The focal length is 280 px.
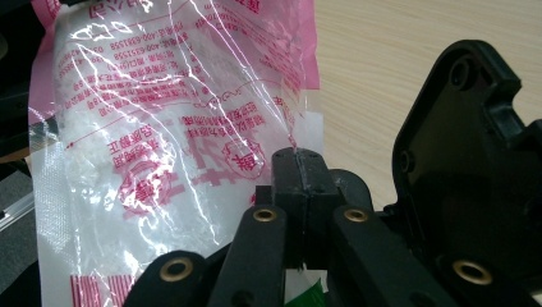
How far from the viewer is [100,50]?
5.19 inches

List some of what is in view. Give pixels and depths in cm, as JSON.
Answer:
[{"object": "bag", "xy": [173, 128], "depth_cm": 12.7}]

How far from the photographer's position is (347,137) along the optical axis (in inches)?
10.61

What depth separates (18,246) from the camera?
101.1 cm

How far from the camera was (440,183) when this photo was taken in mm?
102

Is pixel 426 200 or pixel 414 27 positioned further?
pixel 414 27

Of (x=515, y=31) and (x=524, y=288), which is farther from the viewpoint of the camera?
(x=515, y=31)

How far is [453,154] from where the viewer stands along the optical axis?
93mm

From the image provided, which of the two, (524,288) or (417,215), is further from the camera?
(417,215)

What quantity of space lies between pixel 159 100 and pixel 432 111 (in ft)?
0.38

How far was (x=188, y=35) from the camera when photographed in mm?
138

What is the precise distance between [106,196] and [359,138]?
216 mm

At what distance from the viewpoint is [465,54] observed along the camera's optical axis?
0.278 feet

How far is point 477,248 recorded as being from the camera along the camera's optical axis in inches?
2.72

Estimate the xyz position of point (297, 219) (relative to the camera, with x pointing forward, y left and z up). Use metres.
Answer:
(0.080, -0.008, -0.019)

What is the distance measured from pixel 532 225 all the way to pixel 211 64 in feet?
0.43

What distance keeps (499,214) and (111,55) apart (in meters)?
0.16

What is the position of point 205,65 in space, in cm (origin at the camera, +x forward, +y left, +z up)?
(13.9, 3.3, 4.4)
